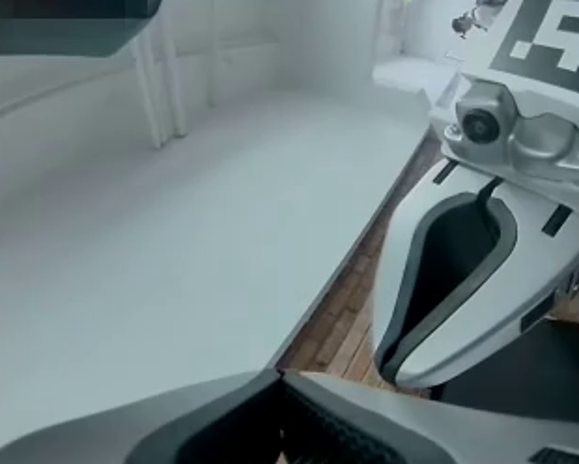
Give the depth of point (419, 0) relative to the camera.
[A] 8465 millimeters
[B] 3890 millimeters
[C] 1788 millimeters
[B] 3890 millimeters

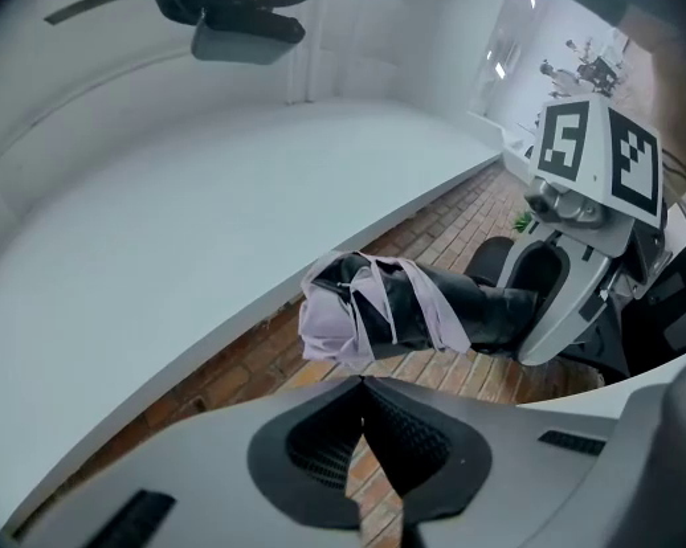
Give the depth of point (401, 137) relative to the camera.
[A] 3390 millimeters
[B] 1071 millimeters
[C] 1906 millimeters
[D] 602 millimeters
[B] 1071 millimeters

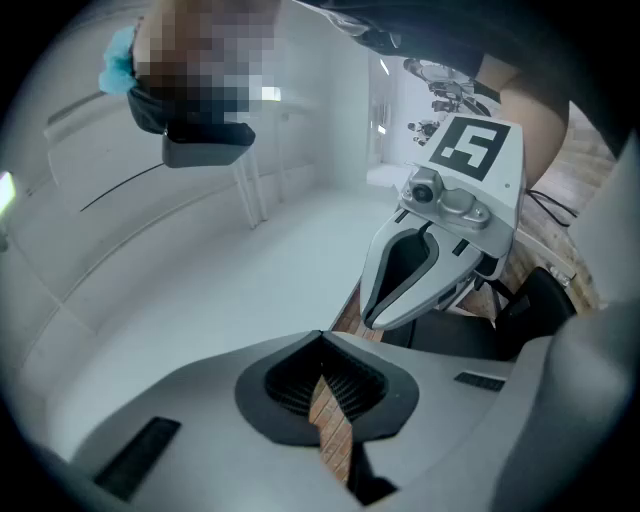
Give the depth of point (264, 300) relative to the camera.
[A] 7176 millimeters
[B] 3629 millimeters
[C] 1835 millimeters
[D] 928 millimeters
[D] 928 millimeters

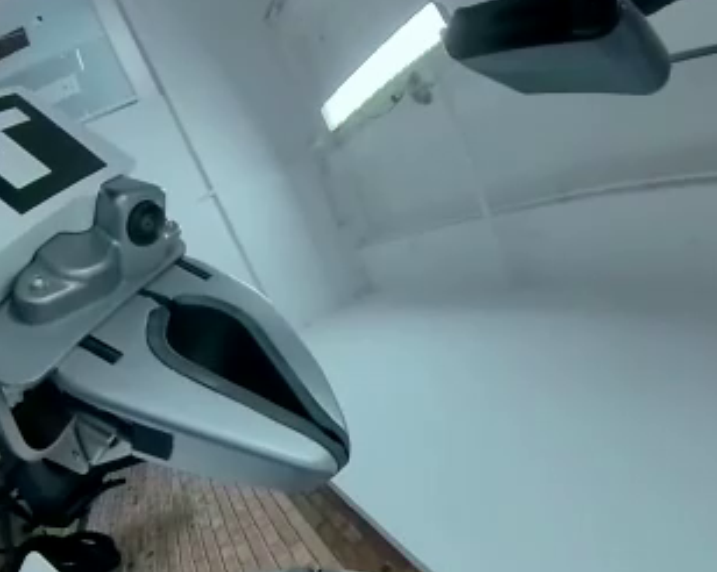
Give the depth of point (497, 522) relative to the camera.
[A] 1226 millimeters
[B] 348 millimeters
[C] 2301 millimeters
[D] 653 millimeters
[D] 653 millimeters

